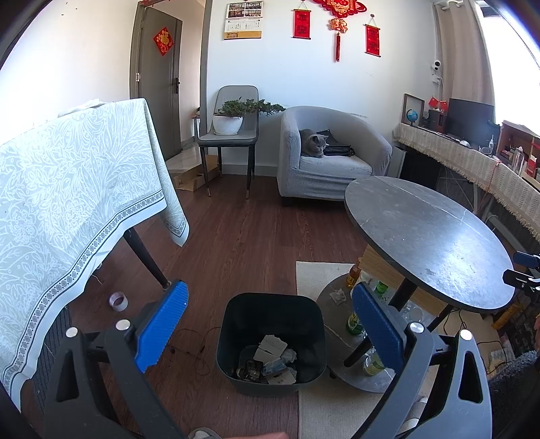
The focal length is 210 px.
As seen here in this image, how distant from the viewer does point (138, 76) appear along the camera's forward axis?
1439mm

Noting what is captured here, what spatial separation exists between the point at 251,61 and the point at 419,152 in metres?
1.611

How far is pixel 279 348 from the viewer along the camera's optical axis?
1.821ft

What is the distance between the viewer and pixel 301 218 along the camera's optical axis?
131.7cm

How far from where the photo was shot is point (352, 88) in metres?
1.388

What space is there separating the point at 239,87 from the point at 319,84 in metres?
0.664

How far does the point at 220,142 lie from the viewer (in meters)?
1.290

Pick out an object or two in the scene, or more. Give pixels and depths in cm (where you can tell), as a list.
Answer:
- potted plant (233, 116): 126.4 cm
- tape roll (118, 301): 67.0 cm
- dark bin (270, 314): 52.4 cm
- round grey table (429, 233): 30.2 cm
- pale green cloth (67, 202)
- grey cat (314, 144): 112.6 cm

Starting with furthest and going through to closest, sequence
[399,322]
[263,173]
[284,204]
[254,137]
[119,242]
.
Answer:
[263,173]
[284,204]
[254,137]
[119,242]
[399,322]

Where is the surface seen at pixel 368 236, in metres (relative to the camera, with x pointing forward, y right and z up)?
(0.290, 0.153, -0.019)

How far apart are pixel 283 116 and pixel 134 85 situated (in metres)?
1.676

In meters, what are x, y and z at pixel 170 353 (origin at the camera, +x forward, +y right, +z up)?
(0.555, -0.338, -0.447)

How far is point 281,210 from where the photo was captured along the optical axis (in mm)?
1390

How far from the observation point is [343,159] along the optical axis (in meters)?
1.238

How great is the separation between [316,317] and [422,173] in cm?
172.1

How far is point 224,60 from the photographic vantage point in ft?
4.383

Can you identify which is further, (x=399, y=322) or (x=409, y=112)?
(x=409, y=112)

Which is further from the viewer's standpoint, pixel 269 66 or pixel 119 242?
pixel 269 66
